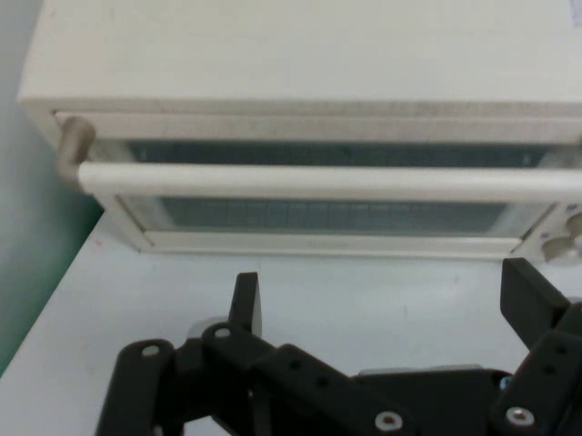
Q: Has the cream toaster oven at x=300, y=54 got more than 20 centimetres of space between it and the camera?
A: Yes.
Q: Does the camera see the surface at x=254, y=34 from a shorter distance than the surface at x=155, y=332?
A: Yes.
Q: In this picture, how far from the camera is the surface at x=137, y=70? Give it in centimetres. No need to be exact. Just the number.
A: 37
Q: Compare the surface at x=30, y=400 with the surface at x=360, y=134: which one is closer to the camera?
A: surface at x=360, y=134
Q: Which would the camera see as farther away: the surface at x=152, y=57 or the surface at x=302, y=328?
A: surface at x=302, y=328
